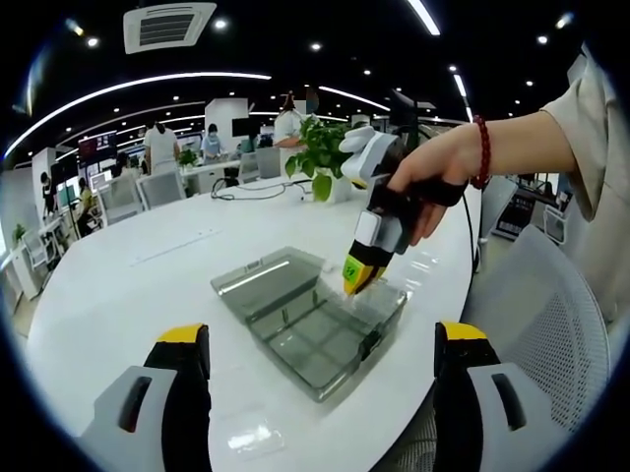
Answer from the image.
1. Estimate the distance between the camera and the spot at pixel column 174, row 194.
[A] 220.6 cm [B] 143.8 cm [C] 93.8 cm
B
2. Checking: how far is the spot at pixel column 448, row 119 from my camera right now?
[A] 809.9 cm [B] 433.5 cm [C] 232.0 cm
B
3. How far away from the viewer does the spot at pixel column 389, row 388 sit?
[A] 16.2 cm [B] 26.7 cm
A
4. Could you estimate how far the spot at pixel column 367, row 66 is from the camera?
[A] 1125.8 cm [B] 615.6 cm [C] 336.6 cm [D] 2059.0 cm
C
5. What's nearer the camera in this picture, the spot at pixel column 441, row 147 or the spot at pixel column 468, row 331?
[A] the spot at pixel column 468, row 331 [B] the spot at pixel column 441, row 147
A
6. Is the spot at pixel column 219, row 329 nearer than 50 cm to the camera or not?
[A] Yes [B] No
A
7. Distance from the spot at pixel column 174, row 194 to the spot at pixel column 389, row 388?
[A] 190.3 cm [B] 656.4 cm [C] 353.4 cm
A
